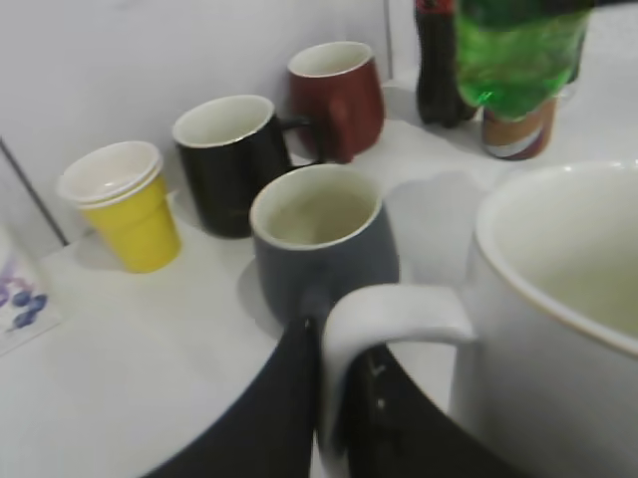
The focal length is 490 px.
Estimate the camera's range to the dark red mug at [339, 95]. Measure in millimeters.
431
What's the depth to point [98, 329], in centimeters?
35.3
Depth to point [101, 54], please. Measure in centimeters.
39.1
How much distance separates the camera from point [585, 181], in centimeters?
12.1
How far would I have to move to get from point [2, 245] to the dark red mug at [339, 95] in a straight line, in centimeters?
27.9
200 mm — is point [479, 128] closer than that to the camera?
No.
